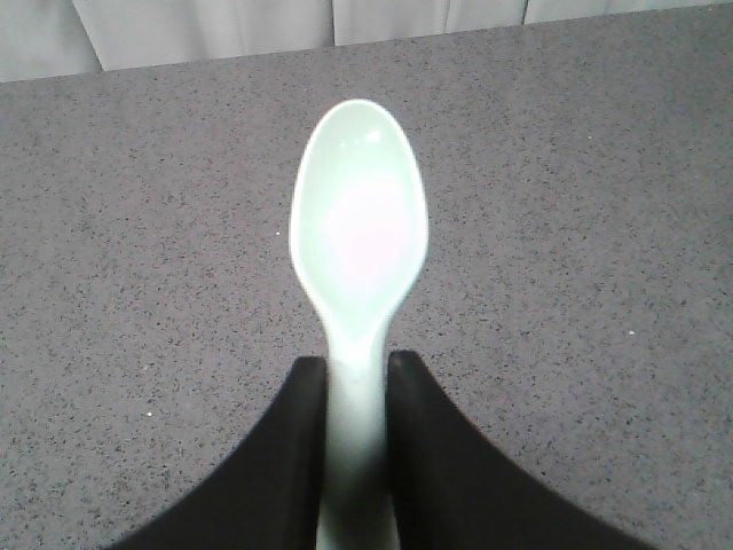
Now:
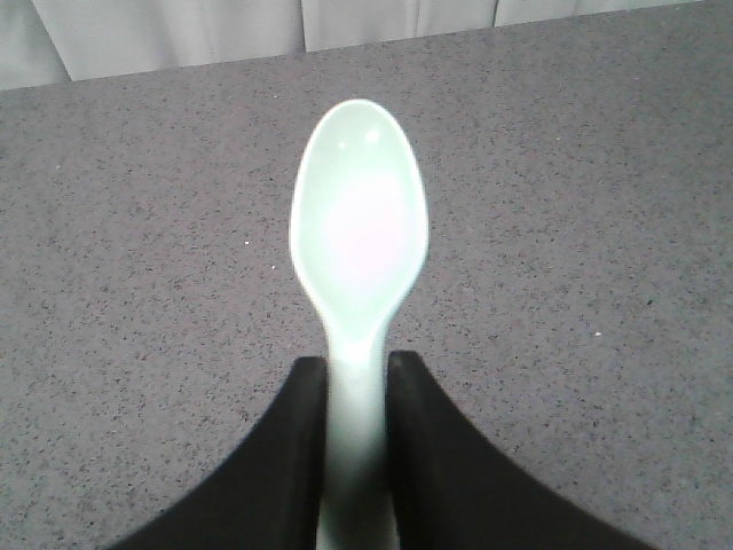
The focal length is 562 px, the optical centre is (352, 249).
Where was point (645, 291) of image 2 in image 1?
[679, 291]
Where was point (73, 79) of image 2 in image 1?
[105, 69]
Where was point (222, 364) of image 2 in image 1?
[254, 352]
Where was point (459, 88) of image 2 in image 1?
[490, 85]
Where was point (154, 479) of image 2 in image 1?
[188, 461]
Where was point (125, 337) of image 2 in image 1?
[159, 322]
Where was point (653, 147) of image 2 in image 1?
[686, 147]
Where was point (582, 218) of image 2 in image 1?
[614, 216]
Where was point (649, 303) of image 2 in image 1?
[683, 303]
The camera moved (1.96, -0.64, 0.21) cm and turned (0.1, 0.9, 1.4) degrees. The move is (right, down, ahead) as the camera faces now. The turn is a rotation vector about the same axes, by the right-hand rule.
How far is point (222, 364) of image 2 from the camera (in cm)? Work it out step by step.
Same point in image 1: (254, 352)
Lens distortion: small
Without the rotation = (254, 352) rotated by (-0.1, -0.9, -1.4) degrees = (247, 356)
Disparity in x = 247 − 222 = 25 px
Pixels from centre = 247 − 352 = -105 px
Depth = (focal length × move right − pixels from centre × move ahead) ÷ disparity = (562 × 1.96 − (-105) × 0.21) ÷ 25 = (1101.52 − (-22.05)) ÷ 25 = 1123.57 ÷ 25 = 44.9 cm
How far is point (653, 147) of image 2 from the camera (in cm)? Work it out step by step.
Same point in image 1: (686, 147)
Lens distortion: small
Without the rotation = (686, 147) rotated by (-0.1, -0.9, -1.4) degrees = (672, 141)
Disparity in x = 672 − 653 = 19 px
Pixels from centre = 672 − 352 = 320 px
Depth = (focal length × move right − pixels from centre × move ahead) ÷ disparity = (562 × 1.96 − 320 × 0.21) ÷ 19 = (1101.52 − 67.2) ÷ 19 = 1034.32 ÷ 19 = 54.4 cm
